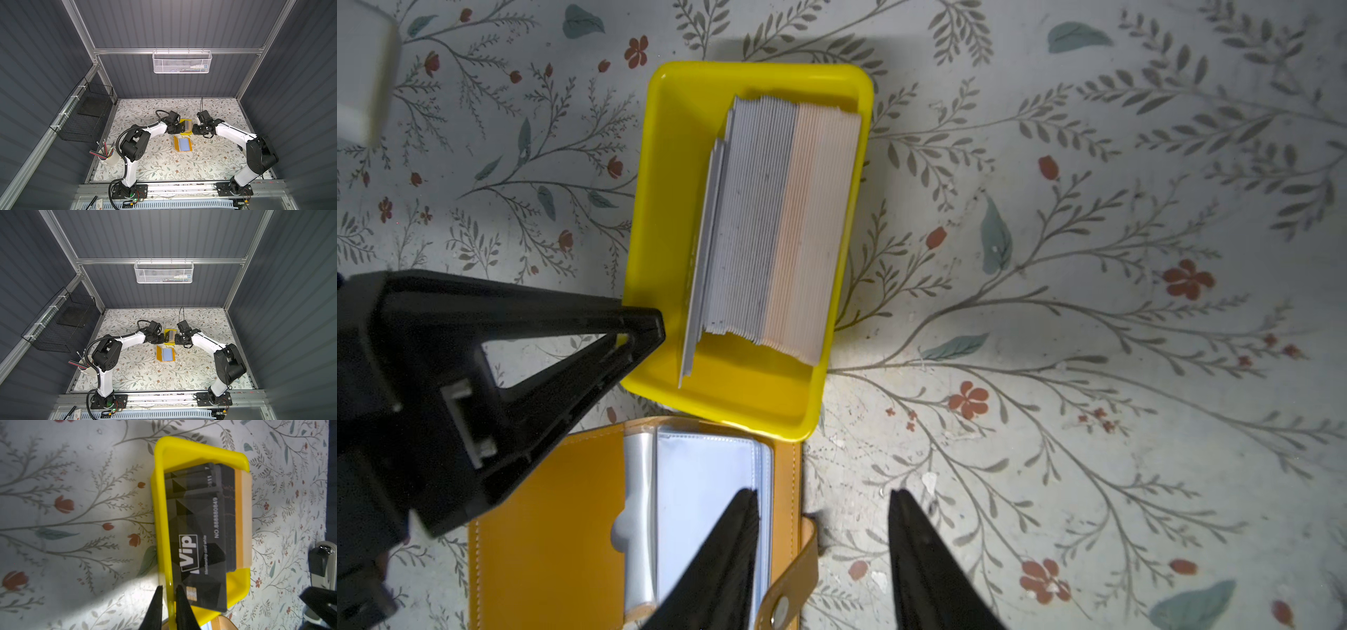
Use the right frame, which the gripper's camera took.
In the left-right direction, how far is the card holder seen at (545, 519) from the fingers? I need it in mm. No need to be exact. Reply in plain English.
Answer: It comes to 129 mm left.
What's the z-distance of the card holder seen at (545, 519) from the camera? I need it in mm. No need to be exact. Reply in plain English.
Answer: I'd say 165 mm.
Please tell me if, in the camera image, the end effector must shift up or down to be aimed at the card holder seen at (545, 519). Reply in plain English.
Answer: Down, as the camera sees it.
